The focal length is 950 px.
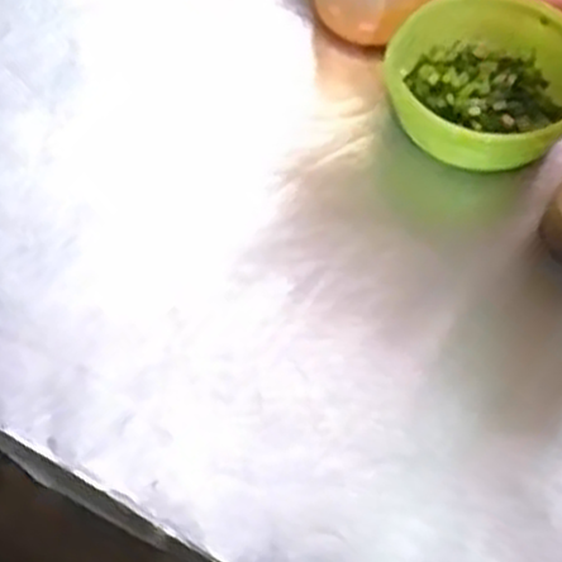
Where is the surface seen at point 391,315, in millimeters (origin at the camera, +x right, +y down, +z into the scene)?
(84, 27, 739)

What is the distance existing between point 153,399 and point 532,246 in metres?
0.325

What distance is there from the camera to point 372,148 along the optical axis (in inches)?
31.67

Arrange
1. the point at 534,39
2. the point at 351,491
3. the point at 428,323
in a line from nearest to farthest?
the point at 351,491
the point at 428,323
the point at 534,39

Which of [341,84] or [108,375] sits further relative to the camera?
[341,84]

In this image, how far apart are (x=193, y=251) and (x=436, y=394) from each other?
214mm

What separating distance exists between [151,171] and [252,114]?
0.101 metres

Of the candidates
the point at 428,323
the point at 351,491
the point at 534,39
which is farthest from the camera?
the point at 534,39

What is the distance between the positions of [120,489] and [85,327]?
0.416 feet

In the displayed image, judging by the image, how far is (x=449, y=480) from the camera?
0.654 meters

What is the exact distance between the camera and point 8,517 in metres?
1.348

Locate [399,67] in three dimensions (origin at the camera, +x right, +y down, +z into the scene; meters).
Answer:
(0.097, -0.178, 0.807)

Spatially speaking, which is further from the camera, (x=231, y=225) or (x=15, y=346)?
(x=231, y=225)

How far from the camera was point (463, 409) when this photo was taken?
0.687 m

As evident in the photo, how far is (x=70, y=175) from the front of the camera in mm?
764

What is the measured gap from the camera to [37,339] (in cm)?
68.8

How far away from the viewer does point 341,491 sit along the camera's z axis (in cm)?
65.2

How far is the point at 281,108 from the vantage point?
0.811 metres

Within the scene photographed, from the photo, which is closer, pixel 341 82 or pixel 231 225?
pixel 231 225

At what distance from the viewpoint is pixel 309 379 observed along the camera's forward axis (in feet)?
2.277

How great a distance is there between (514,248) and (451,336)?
0.096 metres

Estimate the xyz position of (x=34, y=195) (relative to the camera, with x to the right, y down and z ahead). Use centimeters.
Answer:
(-19.8, -6.9, 75.1)

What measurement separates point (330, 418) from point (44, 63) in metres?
0.403
